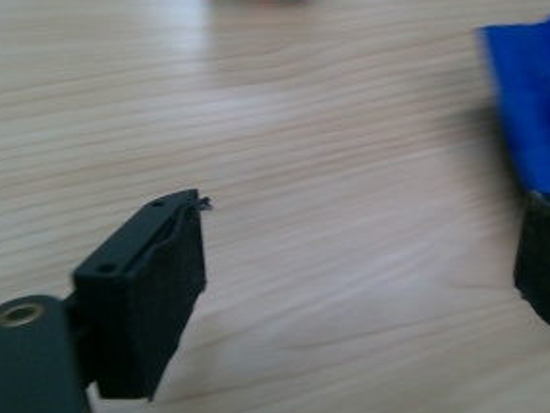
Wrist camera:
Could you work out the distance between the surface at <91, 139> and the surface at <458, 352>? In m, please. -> 0.147 m.
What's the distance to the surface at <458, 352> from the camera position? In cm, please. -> 12.6 cm.
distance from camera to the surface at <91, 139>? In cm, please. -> 16.0 cm.
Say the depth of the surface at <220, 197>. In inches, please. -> 6.0 in.
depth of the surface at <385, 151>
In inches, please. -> 6.7 in.
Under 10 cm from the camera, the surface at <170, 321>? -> Yes.
